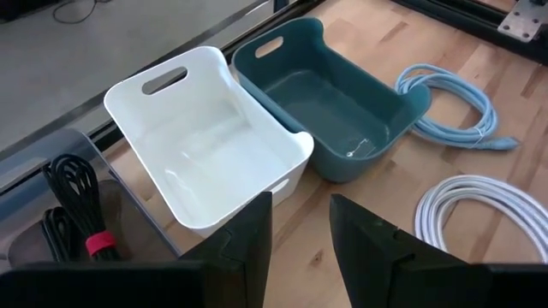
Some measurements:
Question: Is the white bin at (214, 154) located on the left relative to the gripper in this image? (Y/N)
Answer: Y

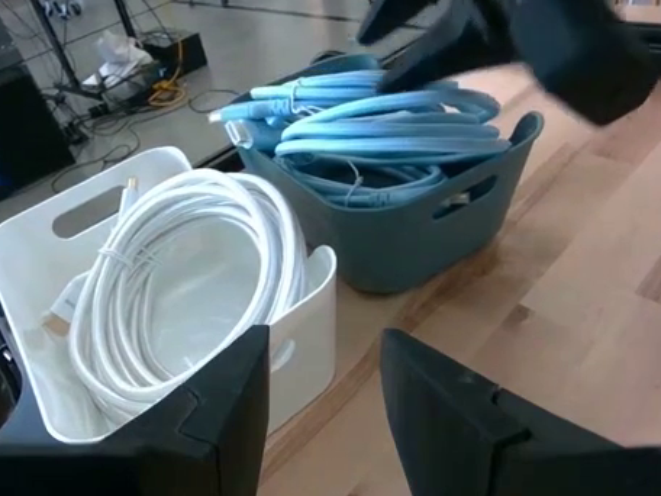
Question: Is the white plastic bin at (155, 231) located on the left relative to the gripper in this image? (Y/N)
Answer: Y

